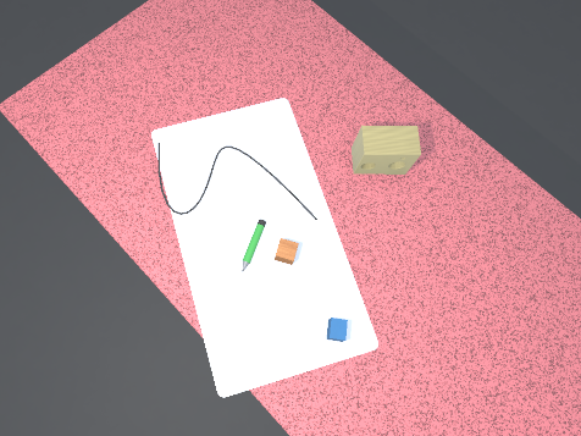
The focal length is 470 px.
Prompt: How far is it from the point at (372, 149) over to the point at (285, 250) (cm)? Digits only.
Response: 29

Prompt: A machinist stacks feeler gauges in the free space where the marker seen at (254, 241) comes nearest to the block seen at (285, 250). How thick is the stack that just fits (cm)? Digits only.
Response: 4

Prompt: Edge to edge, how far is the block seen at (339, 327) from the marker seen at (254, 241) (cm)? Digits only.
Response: 20

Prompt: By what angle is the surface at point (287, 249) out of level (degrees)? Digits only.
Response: 0

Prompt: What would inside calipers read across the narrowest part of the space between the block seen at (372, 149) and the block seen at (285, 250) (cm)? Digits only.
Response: 23

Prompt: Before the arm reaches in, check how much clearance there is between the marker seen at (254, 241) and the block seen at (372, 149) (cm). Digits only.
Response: 24

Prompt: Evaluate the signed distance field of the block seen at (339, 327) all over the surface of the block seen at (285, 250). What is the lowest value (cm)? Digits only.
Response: 14

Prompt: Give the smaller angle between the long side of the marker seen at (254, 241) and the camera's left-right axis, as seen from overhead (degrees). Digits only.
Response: 70

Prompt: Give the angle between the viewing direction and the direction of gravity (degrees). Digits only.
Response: 20

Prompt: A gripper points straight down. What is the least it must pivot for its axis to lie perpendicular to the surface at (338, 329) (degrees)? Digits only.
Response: 0

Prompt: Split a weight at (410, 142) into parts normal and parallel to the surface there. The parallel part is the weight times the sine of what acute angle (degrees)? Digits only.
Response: 0

